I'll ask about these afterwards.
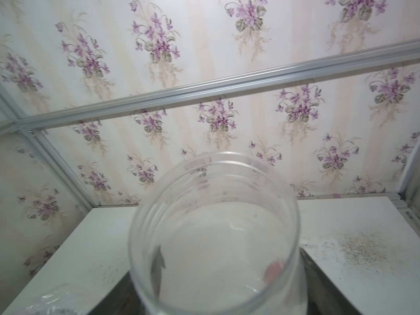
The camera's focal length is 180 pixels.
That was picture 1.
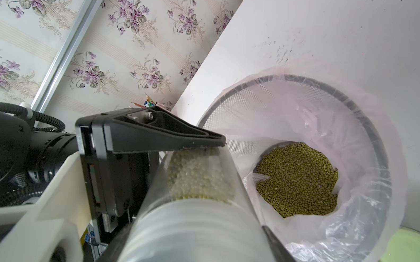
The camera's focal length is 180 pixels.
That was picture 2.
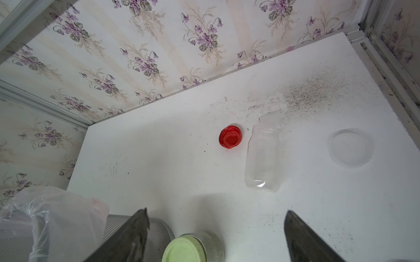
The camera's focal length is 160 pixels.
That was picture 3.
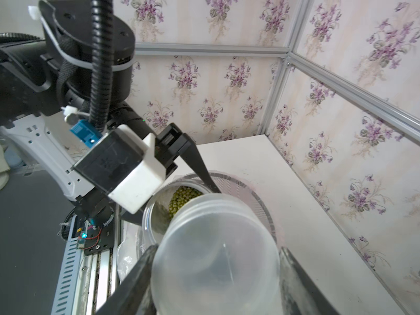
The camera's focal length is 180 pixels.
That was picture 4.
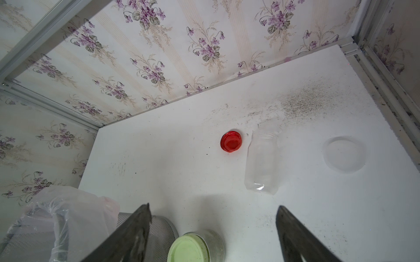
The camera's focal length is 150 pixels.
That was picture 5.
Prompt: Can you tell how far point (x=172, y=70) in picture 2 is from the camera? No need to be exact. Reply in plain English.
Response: Point (x=172, y=70) in picture 2 lies at roughly 71 cm from the camera.

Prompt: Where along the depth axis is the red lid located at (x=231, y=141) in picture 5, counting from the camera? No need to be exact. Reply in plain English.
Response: The estimated depth of the red lid located at (x=231, y=141) in picture 5 from the camera is 45 cm.

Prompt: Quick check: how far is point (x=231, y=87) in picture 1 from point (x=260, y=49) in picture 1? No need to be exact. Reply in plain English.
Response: Going straight from point (x=231, y=87) in picture 1 to point (x=260, y=49) in picture 1 covers 11 cm.

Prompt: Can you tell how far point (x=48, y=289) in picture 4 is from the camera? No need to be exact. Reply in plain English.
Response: The image puts point (x=48, y=289) in picture 4 at a depth of 44 cm.

